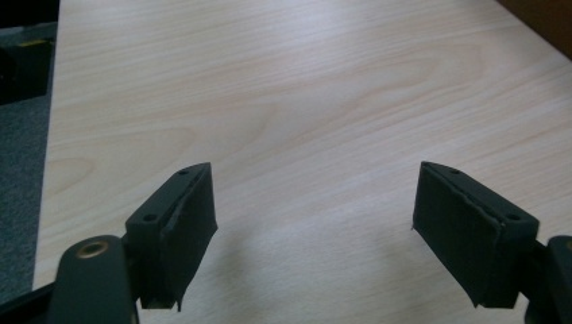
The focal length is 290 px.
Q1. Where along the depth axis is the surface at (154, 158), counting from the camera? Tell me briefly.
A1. Seen from the camera, the surface at (154, 158) lies at a depth of 138 mm.

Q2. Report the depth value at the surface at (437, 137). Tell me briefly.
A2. The surface at (437, 137) appears at a camera distance of 139 mm.

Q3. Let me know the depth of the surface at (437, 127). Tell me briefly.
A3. Seen from the camera, the surface at (437, 127) lies at a depth of 142 mm.

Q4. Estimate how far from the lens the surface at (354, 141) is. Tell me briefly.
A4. From the lens, the surface at (354, 141) is about 140 mm away.

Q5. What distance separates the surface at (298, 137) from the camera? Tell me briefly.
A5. The surface at (298, 137) appears at a camera distance of 142 mm.

